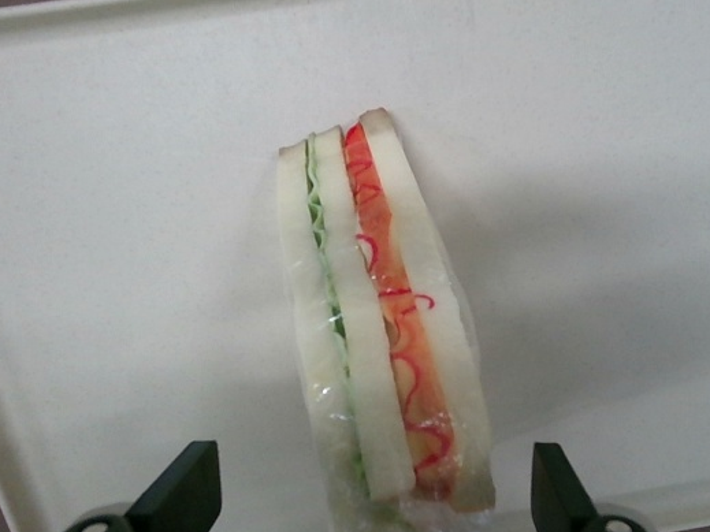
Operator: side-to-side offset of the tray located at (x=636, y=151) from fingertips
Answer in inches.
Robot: right by 4.1 inches
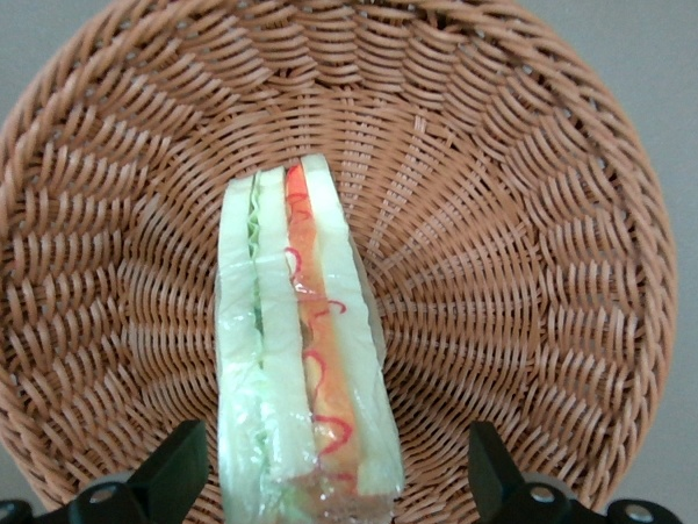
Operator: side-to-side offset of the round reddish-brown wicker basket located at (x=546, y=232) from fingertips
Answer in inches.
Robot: right by 3.8 inches
